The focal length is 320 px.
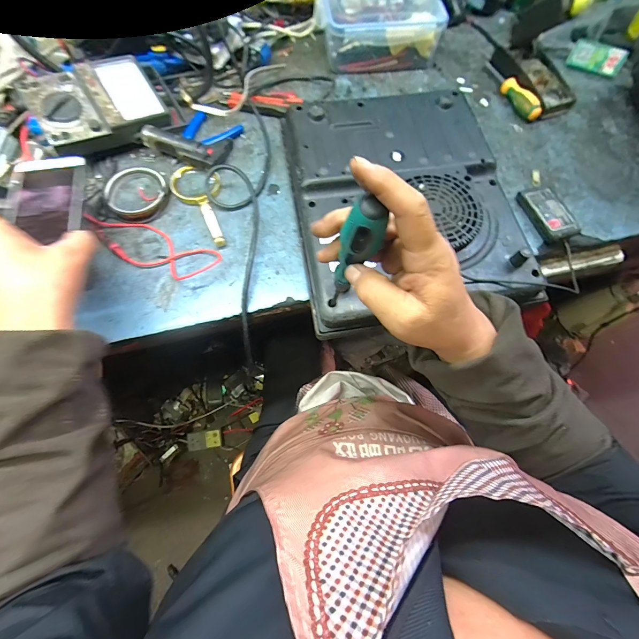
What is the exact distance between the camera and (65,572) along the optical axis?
0.239 meters

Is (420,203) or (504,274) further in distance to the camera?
(504,274)

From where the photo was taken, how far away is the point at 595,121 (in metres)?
0.570

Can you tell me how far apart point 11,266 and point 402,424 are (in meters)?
0.412

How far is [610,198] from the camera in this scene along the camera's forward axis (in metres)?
0.504

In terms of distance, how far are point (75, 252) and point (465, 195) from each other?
0.454 m

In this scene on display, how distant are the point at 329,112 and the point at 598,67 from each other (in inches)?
23.35

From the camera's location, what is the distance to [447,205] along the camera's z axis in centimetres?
40.7

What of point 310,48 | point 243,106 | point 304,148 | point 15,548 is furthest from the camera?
point 310,48

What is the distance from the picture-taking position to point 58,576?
23.6cm

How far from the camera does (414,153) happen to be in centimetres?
44.1

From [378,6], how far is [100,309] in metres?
0.699

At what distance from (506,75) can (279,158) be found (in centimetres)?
44.3

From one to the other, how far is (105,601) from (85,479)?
0.293 ft

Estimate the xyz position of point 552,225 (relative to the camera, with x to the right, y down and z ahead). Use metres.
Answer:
(0.333, -0.134, 0.450)

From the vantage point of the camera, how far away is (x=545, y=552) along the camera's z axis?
0.619 ft

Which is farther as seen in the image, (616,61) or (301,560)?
(616,61)

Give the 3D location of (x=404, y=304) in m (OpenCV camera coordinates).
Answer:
(0.062, -0.011, 0.231)

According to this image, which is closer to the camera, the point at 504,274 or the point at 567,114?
the point at 504,274

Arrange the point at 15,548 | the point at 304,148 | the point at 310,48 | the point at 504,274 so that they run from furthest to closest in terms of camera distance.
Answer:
the point at 310,48
the point at 304,148
the point at 504,274
the point at 15,548

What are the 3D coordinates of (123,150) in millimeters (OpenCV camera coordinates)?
(-309, -266, 496)

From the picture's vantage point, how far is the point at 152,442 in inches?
39.91

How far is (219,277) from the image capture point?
42.2cm
